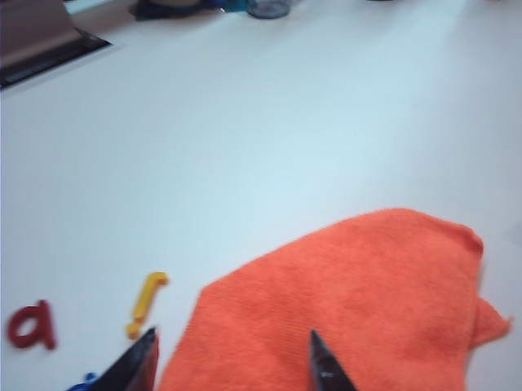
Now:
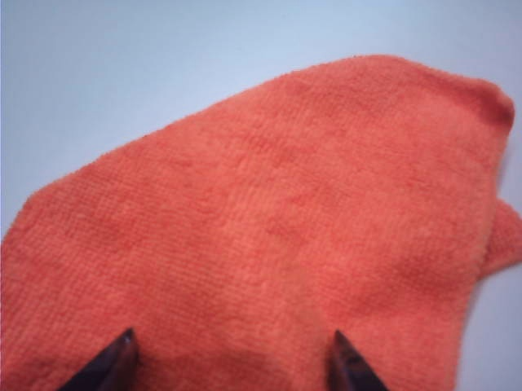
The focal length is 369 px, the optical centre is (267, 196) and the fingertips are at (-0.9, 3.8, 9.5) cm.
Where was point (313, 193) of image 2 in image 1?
[369, 287]
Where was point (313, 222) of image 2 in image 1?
[372, 304]
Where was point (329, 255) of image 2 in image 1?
[384, 323]
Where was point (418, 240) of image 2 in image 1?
[435, 318]
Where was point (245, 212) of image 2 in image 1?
[331, 295]
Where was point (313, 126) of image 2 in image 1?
[364, 250]
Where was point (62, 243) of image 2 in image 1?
[225, 314]
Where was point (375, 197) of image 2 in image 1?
[407, 291]
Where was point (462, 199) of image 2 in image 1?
[458, 295]
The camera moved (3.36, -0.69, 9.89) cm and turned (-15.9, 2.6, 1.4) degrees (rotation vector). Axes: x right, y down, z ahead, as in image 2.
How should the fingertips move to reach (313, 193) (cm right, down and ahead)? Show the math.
Same point in image 1: (369, 287)
Lens distortion: small
Corrected for the turn = (369, 287) rotated by (15.9, -2.6, -1.4) degrees = (349, 180)
Parallax in x = 349 − 313 = 36 px
Pixels from centre = 349 − 267 = 82 px
Depth = (focal length × move right − pixels from centre × move ahead) / parallax = (369 × 3.36 − 82 × 9.89) / 36 = (1239.84 − 810.98) / 36 = 428.86 / 36 = 11.9 cm
Right of the camera = (x − centre x) × depth / focal length = (313 − 267) × 11.9 / 369 = 1.5 cm
Down from the camera = (y − centre y) × depth / focal length = (193 − 196) × 11.9 / 369 = -0.1 cm
From the fingertips = (right, down, depth) − fingertips = (1.5, -0.1, 11.9) − (-0.9, 3.8, 9.5) = (2.4, -3.9, 2.4) cm
If I closed now, would that point be between the fingertips? no
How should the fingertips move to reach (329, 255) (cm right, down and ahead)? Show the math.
Same point in image 1: (384, 323)
Lens distortion: small
Corrected for the turn = (384, 323) rotated by (15.9, -2.6, -1.4) degrees = (362, 213)
Parallax in y = 213 − 255 = -42 px
Pixels from centre = 213 − 196 = 17 px
Depth = (focal length × move down − pixels from centre × move ahead) / parallax = (369 × (-0.69) − 17 × 9.89) / (-42) = (-254.61 − 168.13) / (-42) = -422.74 / (-42) = 10.1 cm
Right of the camera = (x − centre x) × depth / focal length = (329 − 267) × 10.1 / 369 = 1.7 cm
Down from the camera = (y − centre y) × depth / focal length = (255 − 196) × 10.1 / 369 = 1.6 cm
From the fingertips = (right, down, depth) − fingertips = (1.7, 1.6, 10.1) − (-0.9, 3.8, 9.5) = (2.6, -2.2, 0.6) cm
If I closed now, would that point be between the fingertips? no
